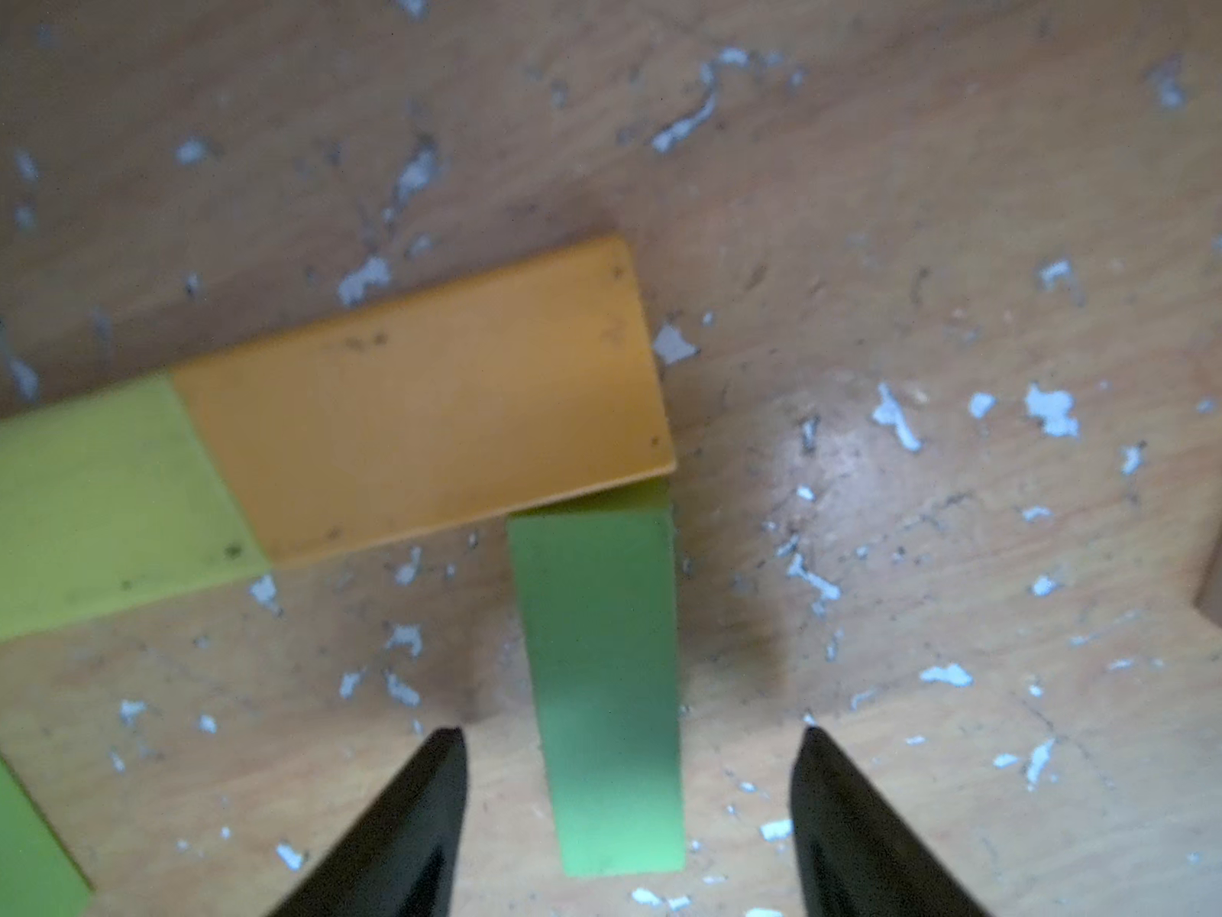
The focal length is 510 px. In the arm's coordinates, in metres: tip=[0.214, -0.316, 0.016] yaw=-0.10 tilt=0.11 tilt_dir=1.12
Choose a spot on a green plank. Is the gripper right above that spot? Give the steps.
Green plank: at (68, 513)
Spot straight below the gripper: (618, 754)
Offset right in the picture ≈ -0.079 m
Offset up in the picture ≈ 0.049 m
Picture right, in the arm's axes = (cos(yaw), sin(yaw)) = (cos(-0.10), sin(-0.10)) = (0.995, -0.100)
Picture up, in the arm's axes = (-sin(yaw), cos(yaw)) = (0.100, 0.995)
Move = offset right × picture right + offset up × picture up = -0.079 × (0.995, -0.100) + 0.049 × (0.100, 0.995) = (-0.074, 0.057) m
New position = tip + move = (0.214, -0.316) + (-0.074, 0.057) = (0.140, -0.259) m
Distance to move = √((-0.074)² + 0.057²) = 0.093 m
Lined up (within 0.02 m)? 0.093 ≥ 0.02, so no
